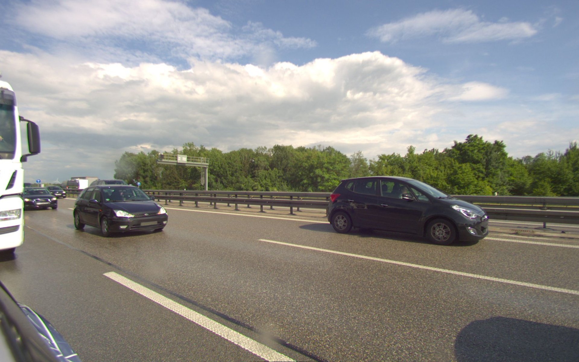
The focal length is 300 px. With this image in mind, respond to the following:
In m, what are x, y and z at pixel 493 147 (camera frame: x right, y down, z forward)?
(34.98, -5.35, 50.50)

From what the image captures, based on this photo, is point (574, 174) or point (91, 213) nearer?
point (91, 213)

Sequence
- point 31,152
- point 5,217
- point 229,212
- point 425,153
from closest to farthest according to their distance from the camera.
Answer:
point 5,217
point 31,152
point 229,212
point 425,153

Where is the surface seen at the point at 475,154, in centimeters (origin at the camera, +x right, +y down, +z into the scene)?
(3171, -409, 5019)

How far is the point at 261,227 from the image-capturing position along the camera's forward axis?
10084mm

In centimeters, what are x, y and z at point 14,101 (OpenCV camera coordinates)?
(-558, -156, 620)

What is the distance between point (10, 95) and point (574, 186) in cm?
5485

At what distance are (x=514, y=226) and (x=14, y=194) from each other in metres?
13.6

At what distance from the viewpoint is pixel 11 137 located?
598cm

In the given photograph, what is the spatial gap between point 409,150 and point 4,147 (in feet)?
200

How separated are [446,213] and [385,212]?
4.52ft

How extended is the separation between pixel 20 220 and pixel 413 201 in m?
8.60

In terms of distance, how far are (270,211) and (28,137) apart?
1125 centimetres

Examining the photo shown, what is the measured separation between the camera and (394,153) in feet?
185

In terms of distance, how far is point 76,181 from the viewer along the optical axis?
54227 millimetres

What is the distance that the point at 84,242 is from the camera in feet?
25.6

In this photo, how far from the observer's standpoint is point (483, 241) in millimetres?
7273

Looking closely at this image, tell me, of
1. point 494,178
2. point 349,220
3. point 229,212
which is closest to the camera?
point 349,220

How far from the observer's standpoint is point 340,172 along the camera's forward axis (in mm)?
51717

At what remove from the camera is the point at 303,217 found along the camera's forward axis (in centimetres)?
1306

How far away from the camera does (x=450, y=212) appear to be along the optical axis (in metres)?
7.00

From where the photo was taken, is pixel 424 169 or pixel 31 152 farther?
pixel 424 169

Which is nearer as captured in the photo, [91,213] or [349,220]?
[349,220]
